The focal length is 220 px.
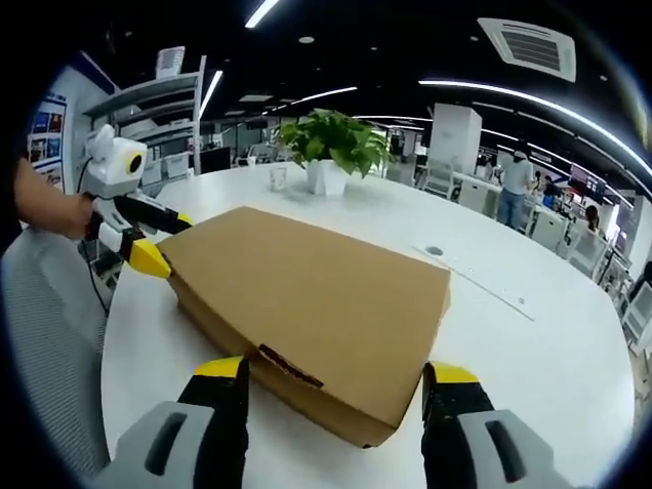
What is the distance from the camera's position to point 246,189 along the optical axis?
0.837 meters

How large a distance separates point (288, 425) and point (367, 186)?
94.7 cm

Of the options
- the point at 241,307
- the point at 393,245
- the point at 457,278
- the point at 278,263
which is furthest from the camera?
the point at 393,245

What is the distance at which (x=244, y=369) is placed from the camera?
0.305 ft

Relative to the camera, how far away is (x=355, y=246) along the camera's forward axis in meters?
0.190

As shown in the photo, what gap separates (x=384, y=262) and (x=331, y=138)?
56.6 centimetres

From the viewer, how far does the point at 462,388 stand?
0.209 feet

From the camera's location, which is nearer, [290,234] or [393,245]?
[290,234]

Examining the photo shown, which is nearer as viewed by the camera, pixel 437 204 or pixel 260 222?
pixel 260 222

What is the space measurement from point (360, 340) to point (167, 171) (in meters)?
2.461

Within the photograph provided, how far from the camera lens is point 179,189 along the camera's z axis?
37.37 inches

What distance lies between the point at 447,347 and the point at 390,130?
261.91 inches

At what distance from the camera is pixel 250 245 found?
19.0cm

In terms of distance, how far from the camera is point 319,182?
71.8cm

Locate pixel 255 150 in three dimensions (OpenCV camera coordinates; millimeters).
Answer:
(-1866, -2521, 5150)

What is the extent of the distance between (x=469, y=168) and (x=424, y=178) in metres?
2.187

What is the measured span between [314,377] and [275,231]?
15.6 cm

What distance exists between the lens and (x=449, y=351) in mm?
195

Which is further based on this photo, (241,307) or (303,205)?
(303,205)

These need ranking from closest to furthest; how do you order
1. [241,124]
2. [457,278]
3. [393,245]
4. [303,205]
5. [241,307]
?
[241,307]
[457,278]
[393,245]
[303,205]
[241,124]

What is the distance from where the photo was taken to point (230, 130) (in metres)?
5.610

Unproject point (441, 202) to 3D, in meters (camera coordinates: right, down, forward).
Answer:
(0.496, -0.191, 0.833)

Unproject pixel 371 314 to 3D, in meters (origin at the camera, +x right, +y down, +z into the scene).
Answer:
(0.027, 0.041, 0.120)
